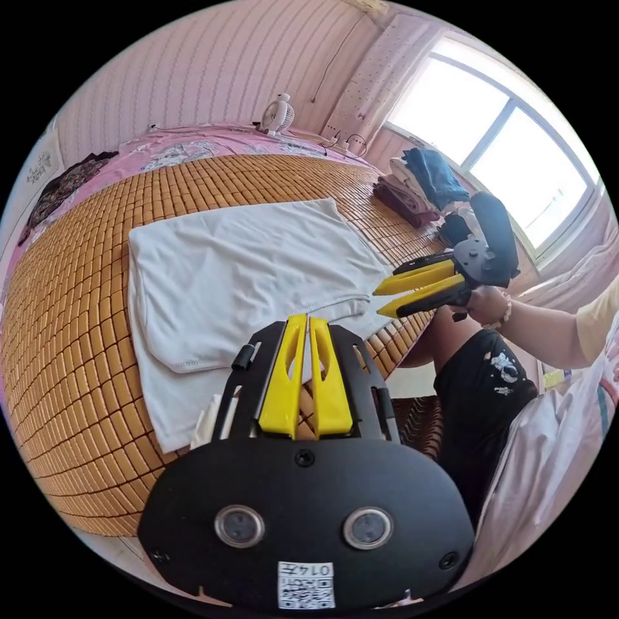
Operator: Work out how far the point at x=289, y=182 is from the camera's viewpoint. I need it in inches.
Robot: 22.8 inches
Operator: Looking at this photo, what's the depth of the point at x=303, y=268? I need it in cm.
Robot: 37.7 centimeters
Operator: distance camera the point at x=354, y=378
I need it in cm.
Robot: 7.9 centimeters
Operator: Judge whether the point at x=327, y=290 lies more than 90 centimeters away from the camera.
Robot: no
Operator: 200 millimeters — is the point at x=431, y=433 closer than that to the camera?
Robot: no
